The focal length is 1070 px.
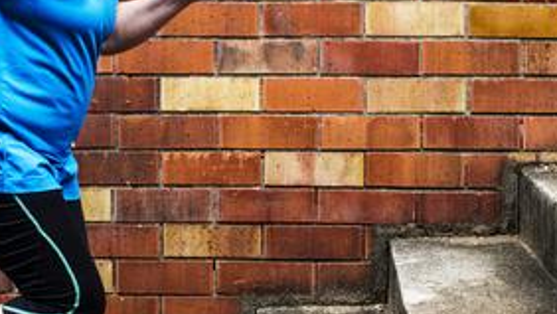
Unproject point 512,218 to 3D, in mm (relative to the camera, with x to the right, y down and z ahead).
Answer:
(707, 185, 3207)

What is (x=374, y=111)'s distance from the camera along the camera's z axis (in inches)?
126

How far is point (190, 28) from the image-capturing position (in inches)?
127

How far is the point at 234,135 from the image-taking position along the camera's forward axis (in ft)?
10.6

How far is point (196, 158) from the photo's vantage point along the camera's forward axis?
3243 millimetres

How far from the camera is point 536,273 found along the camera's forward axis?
2807mm

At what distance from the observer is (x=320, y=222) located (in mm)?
3235

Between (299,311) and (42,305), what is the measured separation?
3.34 ft

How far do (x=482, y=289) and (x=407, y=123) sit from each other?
0.70 metres

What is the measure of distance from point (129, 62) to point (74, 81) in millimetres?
829

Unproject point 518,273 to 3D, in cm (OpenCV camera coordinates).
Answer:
(64, 31, 281)

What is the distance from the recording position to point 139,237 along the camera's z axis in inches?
129

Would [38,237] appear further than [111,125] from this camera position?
No

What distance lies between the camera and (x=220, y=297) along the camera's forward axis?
3.27 metres

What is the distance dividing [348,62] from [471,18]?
0.39m

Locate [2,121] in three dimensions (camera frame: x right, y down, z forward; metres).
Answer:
(-0.58, -0.08, 2.30)

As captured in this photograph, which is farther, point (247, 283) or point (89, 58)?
point (247, 283)

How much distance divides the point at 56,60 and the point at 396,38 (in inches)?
46.8

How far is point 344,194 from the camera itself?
127 inches

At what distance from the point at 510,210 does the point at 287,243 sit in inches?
26.8
